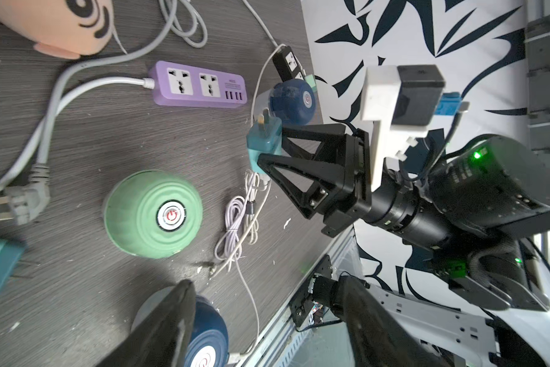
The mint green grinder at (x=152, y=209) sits 142 mm from the gripper's fingertips.
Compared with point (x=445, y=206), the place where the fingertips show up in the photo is lower.
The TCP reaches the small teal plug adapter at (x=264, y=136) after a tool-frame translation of 0 mm left, 29 mm up and 128 mm forward.
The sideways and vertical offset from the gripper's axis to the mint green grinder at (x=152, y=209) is 103 mm left and 25 mm down.
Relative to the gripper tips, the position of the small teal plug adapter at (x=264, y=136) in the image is higher.
